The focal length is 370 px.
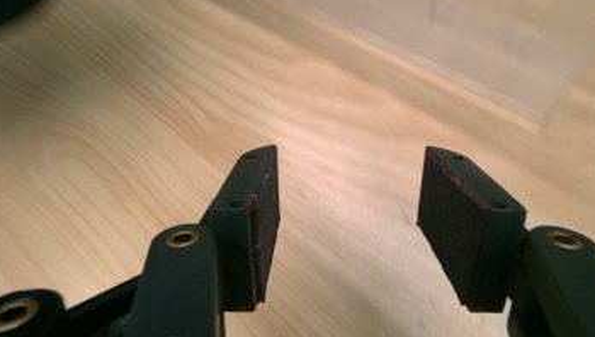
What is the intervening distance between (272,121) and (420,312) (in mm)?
112

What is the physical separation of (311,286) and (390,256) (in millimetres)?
34

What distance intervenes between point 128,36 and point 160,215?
0.422ft

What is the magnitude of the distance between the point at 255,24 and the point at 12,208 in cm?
16.0

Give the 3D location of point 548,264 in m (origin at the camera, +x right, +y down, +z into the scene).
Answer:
(0.042, 0.016, 0.059)

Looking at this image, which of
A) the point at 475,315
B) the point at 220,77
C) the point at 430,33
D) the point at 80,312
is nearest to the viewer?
the point at 80,312

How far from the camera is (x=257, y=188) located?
8.3 cm

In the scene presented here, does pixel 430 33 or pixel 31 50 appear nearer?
pixel 430 33

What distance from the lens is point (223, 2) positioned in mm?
245

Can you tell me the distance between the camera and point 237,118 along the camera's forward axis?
7.65 inches

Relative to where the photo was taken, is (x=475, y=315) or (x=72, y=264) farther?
(x=72, y=264)

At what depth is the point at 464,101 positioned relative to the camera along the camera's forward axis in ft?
0.613

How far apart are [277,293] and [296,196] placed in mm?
43

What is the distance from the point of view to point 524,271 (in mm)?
68

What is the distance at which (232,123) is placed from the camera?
0.633 ft

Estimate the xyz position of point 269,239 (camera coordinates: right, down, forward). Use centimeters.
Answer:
(-0.7, 1.7, 9.2)

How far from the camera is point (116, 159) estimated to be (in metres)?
0.188

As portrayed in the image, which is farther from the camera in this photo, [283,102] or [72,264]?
[283,102]

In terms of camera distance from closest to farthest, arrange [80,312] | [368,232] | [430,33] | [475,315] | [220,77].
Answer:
[80,312] < [475,315] < [368,232] < [430,33] < [220,77]

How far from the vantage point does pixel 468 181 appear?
82 mm

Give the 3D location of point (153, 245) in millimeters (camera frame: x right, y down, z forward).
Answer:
(-26, 14, 68)

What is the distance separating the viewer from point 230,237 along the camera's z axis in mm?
75

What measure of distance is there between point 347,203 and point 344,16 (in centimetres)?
12.0
